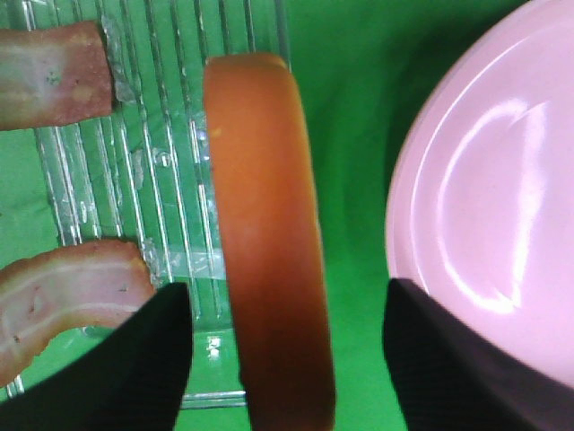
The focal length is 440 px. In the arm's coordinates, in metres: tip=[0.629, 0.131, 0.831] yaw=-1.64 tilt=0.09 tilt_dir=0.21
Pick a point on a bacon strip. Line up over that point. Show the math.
Bacon strip: pixel (55, 69)
Going straight down, the gripper lands at: (286, 204)
Error right in the picture ≈ -0.106 m
Error up in the picture ≈ 0.061 m
Picture right, in the arm's axes = (cos(yaw), sin(yaw)) = (cos(-1.64), sin(-1.64)) = (-0.069, -0.998)
Picture up, in the arm's axes = (-sin(yaw), cos(yaw)) = (0.998, -0.069)
Move = error right · picture right + error up · picture up = -0.106 · (-0.069, -0.998) + 0.061 · (0.998, -0.069) = (0.068, 0.102) m
Target = tip + move = (0.629, 0.131) + (0.068, 0.102) = (0.697, 0.233) m
Length of the move = √(0.068² + 0.102²) = 0.123 m
Lined up already (within 0.02 m)? 0.123 ≥ 0.02, so no
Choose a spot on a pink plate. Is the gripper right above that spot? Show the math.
Pink plate: pixel (481, 206)
Going straight down, the gripper lands at: (286, 204)
Error right in the picture ≈ 0.090 m
Error up in the picture ≈ 0.003 m
Picture right, in the arm's axes = (cos(yaw), sin(yaw)) = (cos(-1.64), sin(-1.64)) = (-0.069, -0.998)
Picture up, in the arm's axes = (-sin(yaw), cos(yaw)) = (0.998, -0.069)
Move = error right · picture right + error up · picture up = 0.090 · (-0.069, -0.998) + 0.003 · (0.998, -0.069) = (-0.003, -0.090) m
Target = tip + move = (0.629, 0.131) + (-0.003, -0.090) = (0.626, 0.041) m
Length of the move = √((-0.003)² + (-0.090)²) = 0.090 m
Lined up (within 0.02 m)? 0.090 ≥ 0.02, so no
